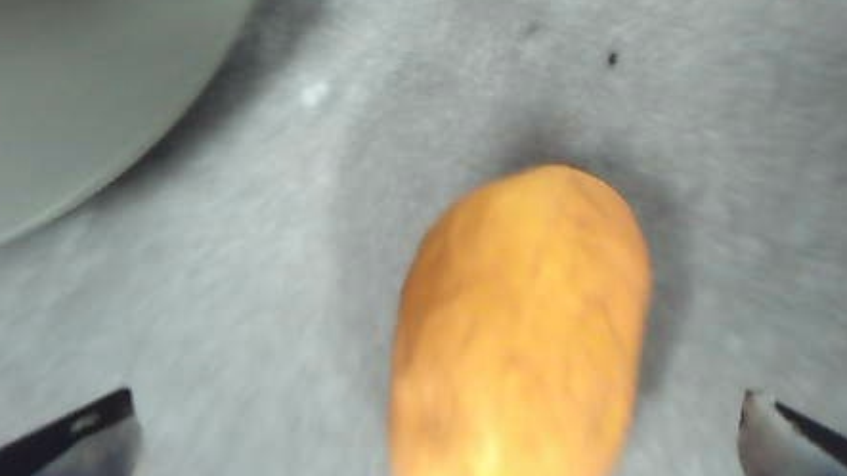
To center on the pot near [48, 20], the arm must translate left.
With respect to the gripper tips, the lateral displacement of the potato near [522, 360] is 1.7 cm to the right.
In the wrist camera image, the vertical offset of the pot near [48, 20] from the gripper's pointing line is 5.3 cm up.
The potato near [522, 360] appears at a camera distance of 17.9 cm.
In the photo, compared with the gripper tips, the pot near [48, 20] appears higher.
